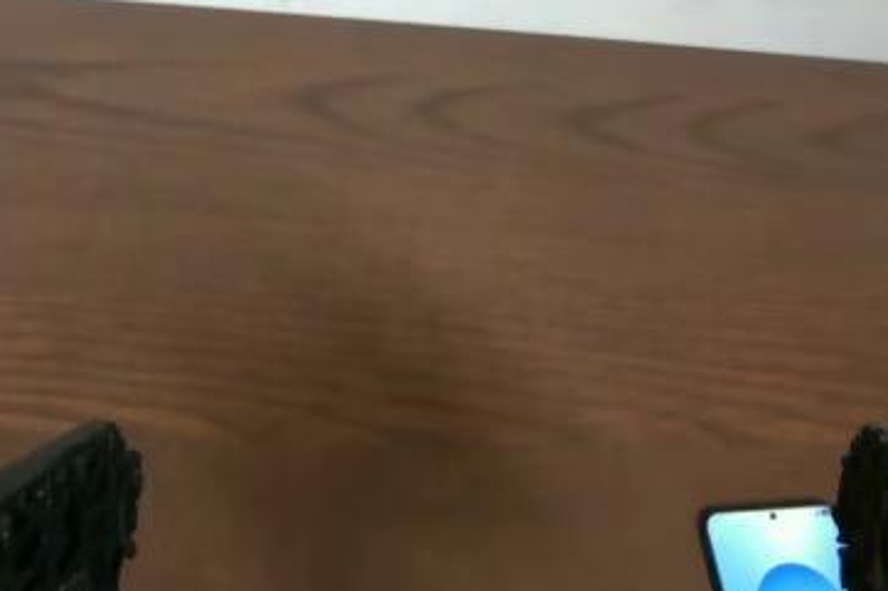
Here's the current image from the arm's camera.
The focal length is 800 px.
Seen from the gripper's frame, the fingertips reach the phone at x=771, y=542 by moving 5.3 in right, 10.0 in down and 7.9 in forward.
